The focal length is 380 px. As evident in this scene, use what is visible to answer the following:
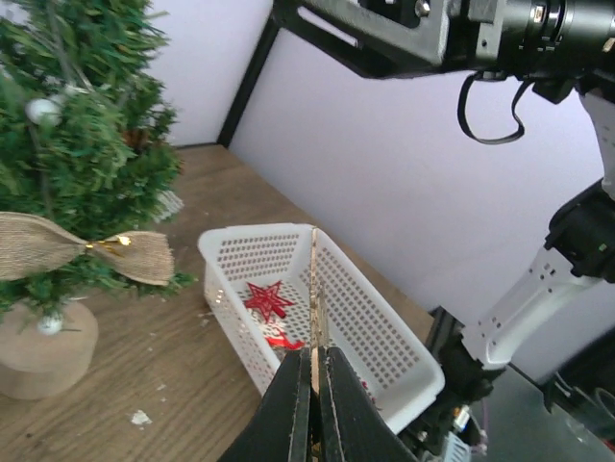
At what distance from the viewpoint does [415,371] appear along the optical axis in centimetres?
57.2

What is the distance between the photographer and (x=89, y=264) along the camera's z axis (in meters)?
0.23

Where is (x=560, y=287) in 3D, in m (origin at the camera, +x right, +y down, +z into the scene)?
(0.304, 0.064, 0.454)

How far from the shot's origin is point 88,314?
0.42 m

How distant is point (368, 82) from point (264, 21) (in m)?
0.30

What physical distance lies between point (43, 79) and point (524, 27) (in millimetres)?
290

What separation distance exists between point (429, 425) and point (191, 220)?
0.54m

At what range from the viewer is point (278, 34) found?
930mm

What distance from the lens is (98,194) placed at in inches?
10.01

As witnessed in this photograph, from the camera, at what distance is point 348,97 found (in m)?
0.89

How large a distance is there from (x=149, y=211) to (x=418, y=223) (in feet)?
2.35

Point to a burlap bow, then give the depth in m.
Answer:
(58, 245), 0.240 m

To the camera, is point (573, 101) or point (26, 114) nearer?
point (26, 114)

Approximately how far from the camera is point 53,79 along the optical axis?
231mm

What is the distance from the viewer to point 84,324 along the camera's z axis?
40.6 cm

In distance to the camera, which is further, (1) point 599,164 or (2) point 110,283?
(1) point 599,164

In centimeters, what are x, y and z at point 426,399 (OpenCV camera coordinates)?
(15.3, 22.0, 49.8)
